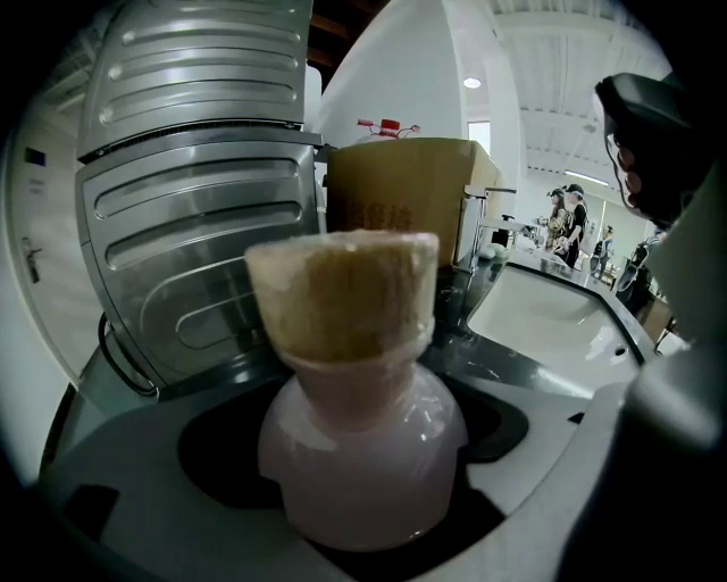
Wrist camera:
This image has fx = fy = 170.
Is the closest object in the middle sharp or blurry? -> Rather blurry, especially its upper part.
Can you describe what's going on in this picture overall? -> A wide, fisheye-style view shows a pinkish object with a wider tan top right in front of the camera, with a dark counter, a cardboard box and a white sink beyond it. A ribbed metal unit stands on the left near a door. Several people are in the background on the right, in a white-walled room.
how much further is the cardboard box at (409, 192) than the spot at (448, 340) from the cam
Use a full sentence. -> The offset in depth of the cardboard box at (409, 192) relative to the spot at (448, 340) is 9.5 in.
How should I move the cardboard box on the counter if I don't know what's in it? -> Support it from underneath with both hands and keep it upright, since its contents can't be seen.
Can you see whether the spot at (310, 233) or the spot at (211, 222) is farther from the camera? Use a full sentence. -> Measured from the camera, the farther of the spot at (310, 233) and the spot at (211, 222) is the spot at (310, 233).
